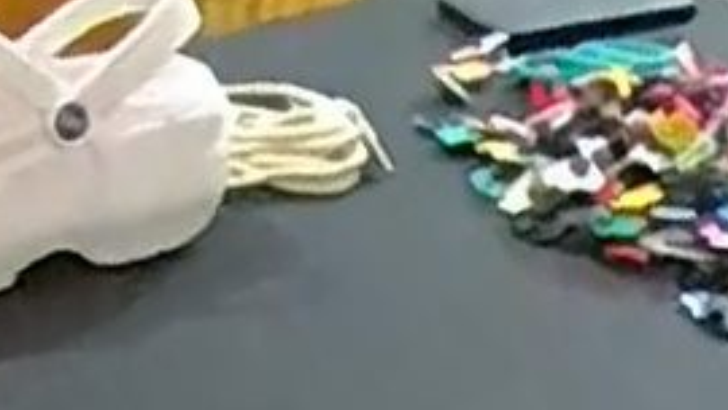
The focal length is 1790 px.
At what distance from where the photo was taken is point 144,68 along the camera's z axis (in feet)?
2.678

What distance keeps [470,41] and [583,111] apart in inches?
6.41

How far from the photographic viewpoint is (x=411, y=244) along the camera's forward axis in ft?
2.880

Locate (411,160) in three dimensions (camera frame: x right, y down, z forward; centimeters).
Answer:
(2.5, -2.4, 95.5)

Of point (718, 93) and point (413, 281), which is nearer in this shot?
point (413, 281)

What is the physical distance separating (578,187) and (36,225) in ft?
0.917

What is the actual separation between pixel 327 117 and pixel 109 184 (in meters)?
0.182

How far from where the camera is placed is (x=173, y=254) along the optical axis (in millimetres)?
828

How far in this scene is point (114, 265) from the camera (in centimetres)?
81.1

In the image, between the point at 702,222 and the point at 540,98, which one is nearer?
the point at 702,222

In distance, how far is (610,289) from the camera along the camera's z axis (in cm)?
84.2

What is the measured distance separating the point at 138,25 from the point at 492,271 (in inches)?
7.99

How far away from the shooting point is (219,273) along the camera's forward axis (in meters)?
0.816

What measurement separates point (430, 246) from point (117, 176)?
17.1cm

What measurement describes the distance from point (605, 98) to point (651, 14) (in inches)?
10.44

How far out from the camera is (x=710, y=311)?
2.696ft

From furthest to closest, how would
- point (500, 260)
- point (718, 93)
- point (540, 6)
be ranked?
point (540, 6) > point (718, 93) > point (500, 260)

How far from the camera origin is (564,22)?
1179mm

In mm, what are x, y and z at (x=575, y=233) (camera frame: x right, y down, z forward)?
(103, 14, 879)

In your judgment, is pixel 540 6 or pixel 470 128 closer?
pixel 470 128

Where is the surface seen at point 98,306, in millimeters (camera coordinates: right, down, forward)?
(-116, 44, 779)

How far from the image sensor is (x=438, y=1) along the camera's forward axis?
43.98 inches

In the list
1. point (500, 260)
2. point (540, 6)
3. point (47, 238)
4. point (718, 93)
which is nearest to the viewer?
point (47, 238)
